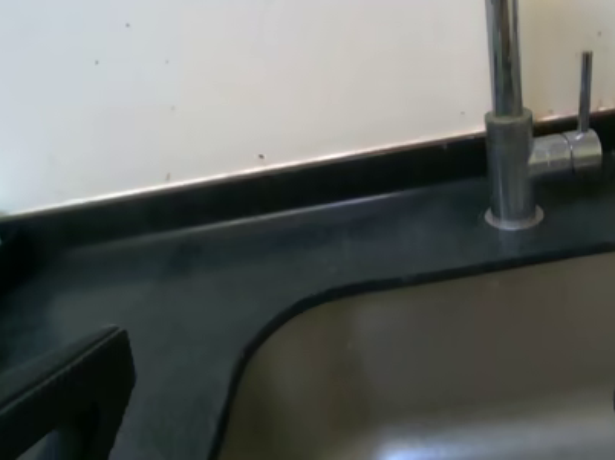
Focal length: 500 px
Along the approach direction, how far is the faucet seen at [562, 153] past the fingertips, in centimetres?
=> Roughly 29.1 centimetres ahead of the tips.
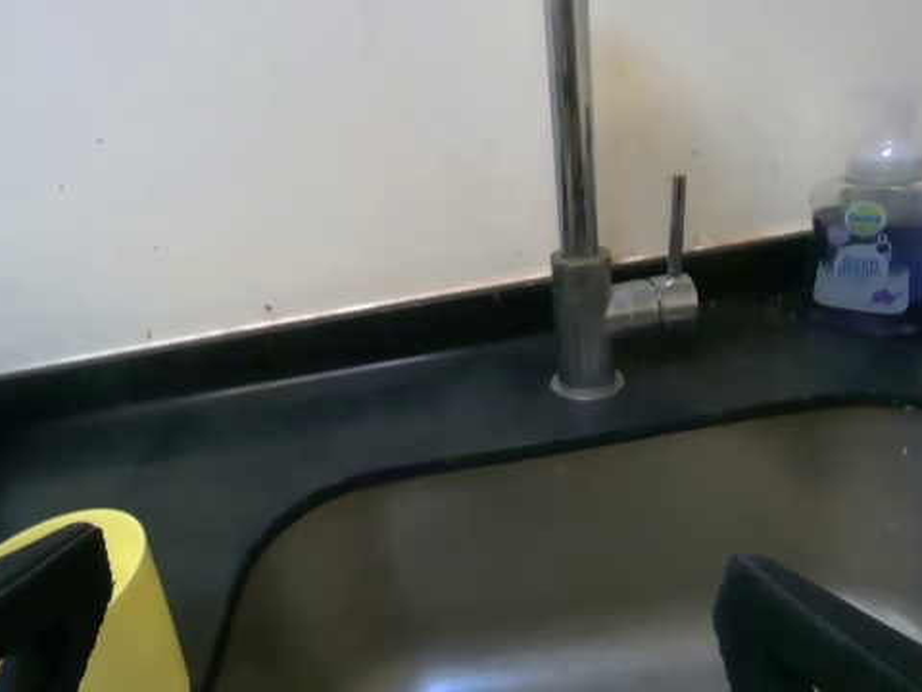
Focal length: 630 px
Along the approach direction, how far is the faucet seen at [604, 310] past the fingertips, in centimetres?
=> Roughly 28.5 centimetres ahead of the tips.
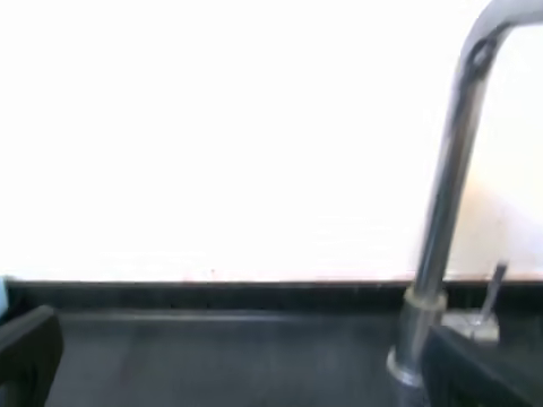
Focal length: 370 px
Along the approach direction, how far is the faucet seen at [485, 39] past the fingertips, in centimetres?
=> Roughly 21.3 centimetres ahead of the tips.
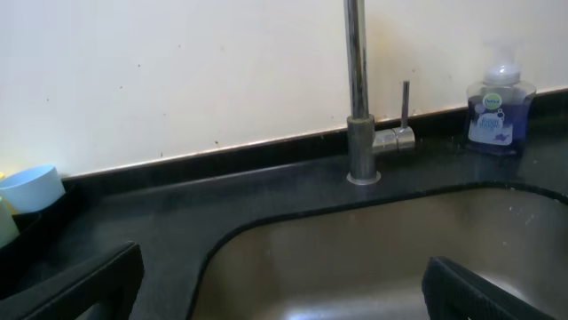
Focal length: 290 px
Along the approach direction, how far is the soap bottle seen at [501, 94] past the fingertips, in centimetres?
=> Roughly 32.1 centimetres ahead of the tips.
